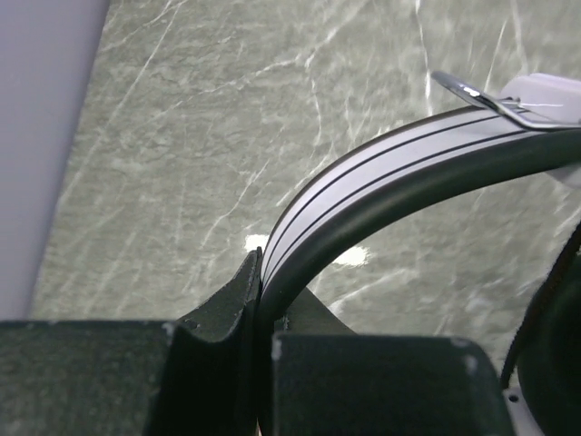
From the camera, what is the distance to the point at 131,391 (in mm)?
29

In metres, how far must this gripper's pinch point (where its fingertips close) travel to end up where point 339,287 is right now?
0.242

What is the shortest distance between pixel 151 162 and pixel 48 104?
165mm

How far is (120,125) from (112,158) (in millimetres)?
47

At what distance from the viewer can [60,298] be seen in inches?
17.89

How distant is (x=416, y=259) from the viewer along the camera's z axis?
36.6cm

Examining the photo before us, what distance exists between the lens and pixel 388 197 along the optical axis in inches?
2.84

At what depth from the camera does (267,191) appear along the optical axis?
0.417 m

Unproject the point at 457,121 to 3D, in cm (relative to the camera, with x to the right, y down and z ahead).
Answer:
(3.8, -2.2, 8.0)

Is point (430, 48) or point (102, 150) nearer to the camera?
point (430, 48)

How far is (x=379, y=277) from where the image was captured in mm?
370

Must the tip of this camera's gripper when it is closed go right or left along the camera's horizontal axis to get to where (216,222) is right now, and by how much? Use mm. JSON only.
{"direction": "left", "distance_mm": 81}

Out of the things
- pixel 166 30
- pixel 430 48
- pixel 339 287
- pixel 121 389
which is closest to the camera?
pixel 121 389

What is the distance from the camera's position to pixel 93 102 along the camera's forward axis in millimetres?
504

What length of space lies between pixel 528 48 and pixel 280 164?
298mm

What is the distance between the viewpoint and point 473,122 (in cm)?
7.7

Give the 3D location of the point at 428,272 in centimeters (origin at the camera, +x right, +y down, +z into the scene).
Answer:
(14.1, 5.3, 36.0)

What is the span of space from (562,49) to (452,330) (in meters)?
0.317

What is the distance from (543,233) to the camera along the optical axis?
1.126 ft

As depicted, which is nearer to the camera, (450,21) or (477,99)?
(477,99)

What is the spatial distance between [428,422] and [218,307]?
6.7 cm

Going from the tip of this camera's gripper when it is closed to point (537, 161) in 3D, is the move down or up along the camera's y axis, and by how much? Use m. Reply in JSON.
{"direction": "up", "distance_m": 0.029}

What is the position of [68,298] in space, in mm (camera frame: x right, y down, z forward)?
(-283, 100, 451)

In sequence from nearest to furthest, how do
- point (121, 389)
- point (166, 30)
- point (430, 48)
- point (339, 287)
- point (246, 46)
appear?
point (121, 389)
point (339, 287)
point (430, 48)
point (246, 46)
point (166, 30)

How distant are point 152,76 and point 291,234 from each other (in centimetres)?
48.6

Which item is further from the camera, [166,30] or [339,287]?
[166,30]

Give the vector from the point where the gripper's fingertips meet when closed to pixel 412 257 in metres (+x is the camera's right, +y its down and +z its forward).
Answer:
(0.133, 0.021, 0.217)
